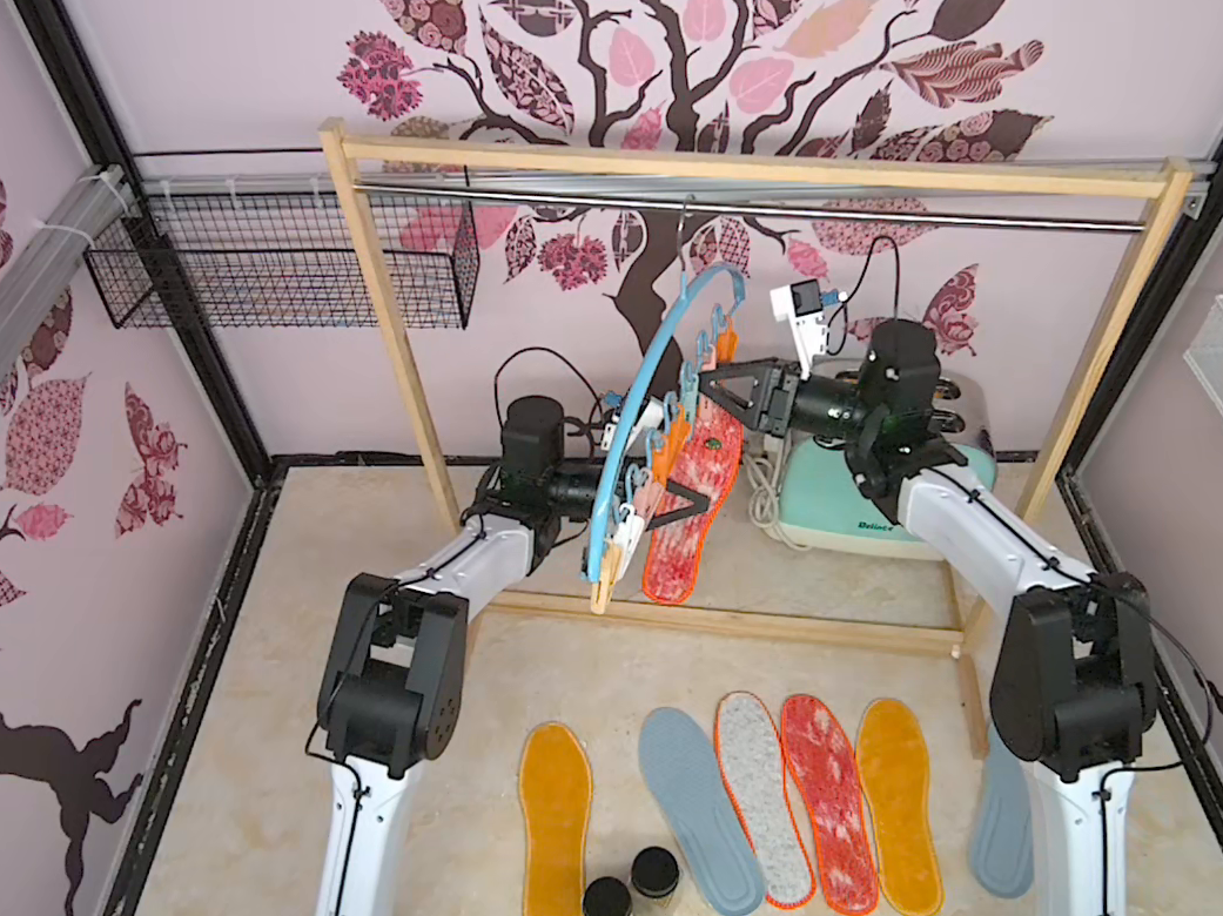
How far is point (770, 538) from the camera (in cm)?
112.7
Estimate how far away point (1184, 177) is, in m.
0.57
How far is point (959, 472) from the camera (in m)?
0.73
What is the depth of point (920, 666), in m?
1.02
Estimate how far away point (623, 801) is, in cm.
91.4
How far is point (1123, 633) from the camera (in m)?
0.58
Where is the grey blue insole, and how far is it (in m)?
(676, 747), 0.954 m
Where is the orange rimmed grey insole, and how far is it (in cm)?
(746, 734), 95.6 cm
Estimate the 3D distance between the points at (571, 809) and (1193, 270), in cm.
95.6
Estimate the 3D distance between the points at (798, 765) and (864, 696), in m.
0.12
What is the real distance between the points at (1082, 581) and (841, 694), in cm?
42.9
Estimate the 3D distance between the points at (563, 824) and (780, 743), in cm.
25.5
